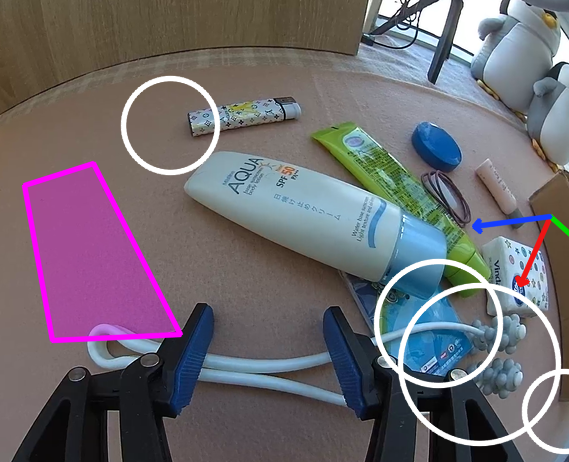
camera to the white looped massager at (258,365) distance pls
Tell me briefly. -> Around 10.8 centimetres.
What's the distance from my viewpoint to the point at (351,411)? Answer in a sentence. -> The camera is 10.8 centimetres from the point at (351,411).
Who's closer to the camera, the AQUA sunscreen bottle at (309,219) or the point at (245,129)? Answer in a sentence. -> Pretty sure it's the AQUA sunscreen bottle at (309,219).
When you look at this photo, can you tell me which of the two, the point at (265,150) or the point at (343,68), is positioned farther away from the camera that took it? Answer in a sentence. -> The point at (343,68) is deeper.
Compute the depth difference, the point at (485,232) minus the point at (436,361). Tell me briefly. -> Approximately 5.7 centimetres.
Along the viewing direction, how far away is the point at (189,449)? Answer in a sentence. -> I'd estimate 8.9 centimetres.
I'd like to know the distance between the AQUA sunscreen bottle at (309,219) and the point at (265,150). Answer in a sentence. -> That's roughly 7.6 centimetres.
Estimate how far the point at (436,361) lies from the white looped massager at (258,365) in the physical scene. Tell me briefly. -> ~9.9 centimetres
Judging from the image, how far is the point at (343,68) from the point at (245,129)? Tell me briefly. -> Straight line: 15.9 centimetres.
